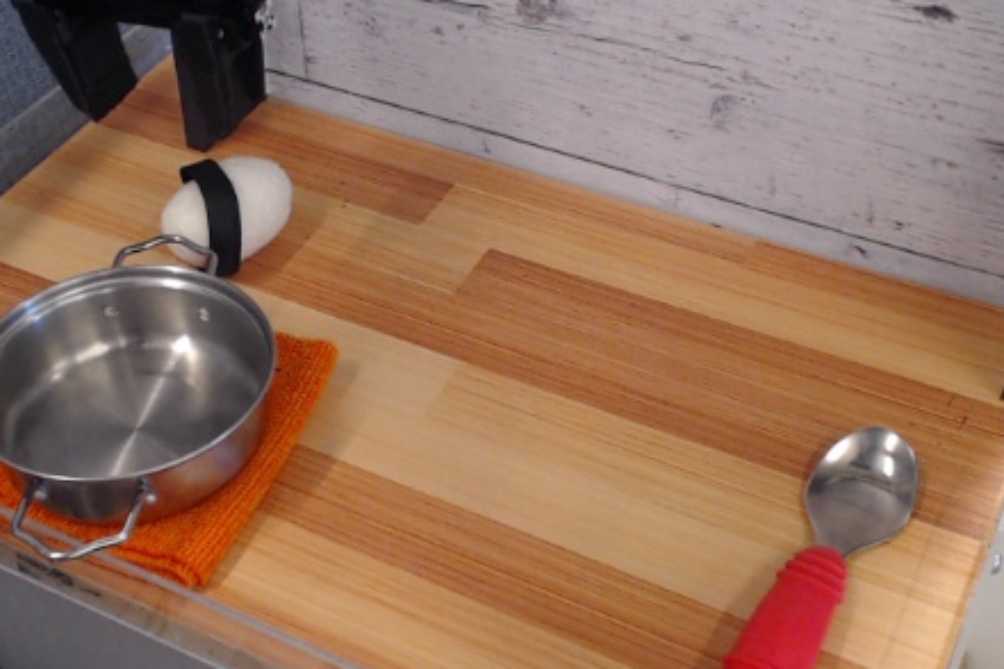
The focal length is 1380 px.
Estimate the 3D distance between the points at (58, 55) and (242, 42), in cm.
7.0
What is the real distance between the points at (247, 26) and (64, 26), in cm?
7.2
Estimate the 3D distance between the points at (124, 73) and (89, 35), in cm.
2.4
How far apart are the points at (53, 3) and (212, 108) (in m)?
0.063
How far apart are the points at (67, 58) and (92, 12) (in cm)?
1.9
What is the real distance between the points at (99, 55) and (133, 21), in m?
0.034
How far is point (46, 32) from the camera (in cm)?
46.6
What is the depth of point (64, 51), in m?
0.470
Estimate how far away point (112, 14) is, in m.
0.461
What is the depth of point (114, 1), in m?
0.455
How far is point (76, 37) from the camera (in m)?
0.474
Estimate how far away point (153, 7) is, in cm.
45.0
